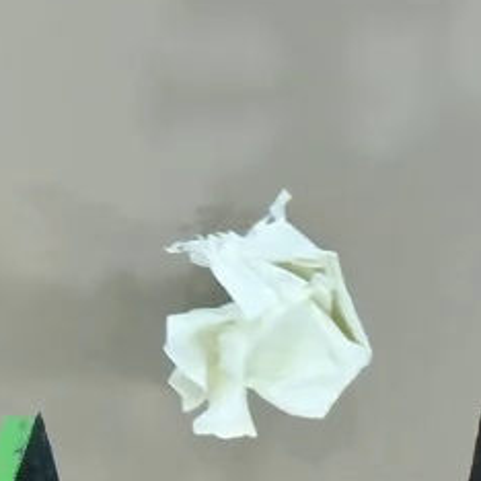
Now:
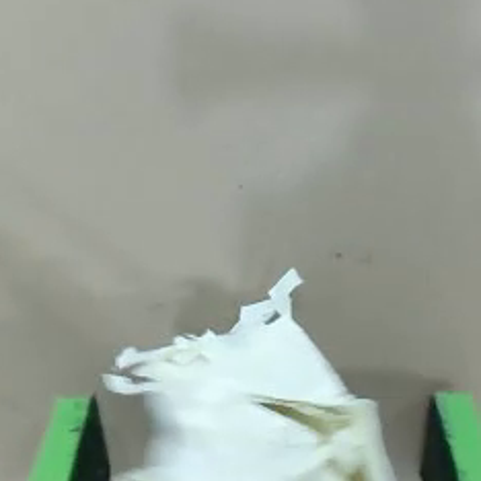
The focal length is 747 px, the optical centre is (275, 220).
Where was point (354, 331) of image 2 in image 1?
[391, 220]
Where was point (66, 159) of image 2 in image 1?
[189, 111]
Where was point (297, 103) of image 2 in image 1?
[348, 67]
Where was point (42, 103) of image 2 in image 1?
[171, 73]
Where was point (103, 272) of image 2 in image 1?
[215, 190]
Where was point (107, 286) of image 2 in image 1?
[218, 200]
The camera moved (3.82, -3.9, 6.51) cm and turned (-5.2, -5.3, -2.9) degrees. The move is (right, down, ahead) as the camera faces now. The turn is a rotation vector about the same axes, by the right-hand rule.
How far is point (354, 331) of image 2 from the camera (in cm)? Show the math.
In image 1: (391, 220)
Lens distortion: small
Corrected for the turn = (391, 220) rotated by (5.2, 5.3, 2.9) degrees = (465, 159)
Disparity in y = 159 - 331 = -172 px
Pixels from centre = 159 - 220 = -61 px
Depth = (focal length * move down - pixels from centre * move ahead) / disparity = (747 * (-3.9) - (-61) * 6.51) / (-172) = (-2913.3 - (-397.11)) / (-172) = -2516.19 / (-172) = 14.6 cm
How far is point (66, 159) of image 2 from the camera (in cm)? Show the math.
In image 1: (189, 111)
Lens distortion: too large to triangulate
Estimated depth: about 14.4 cm
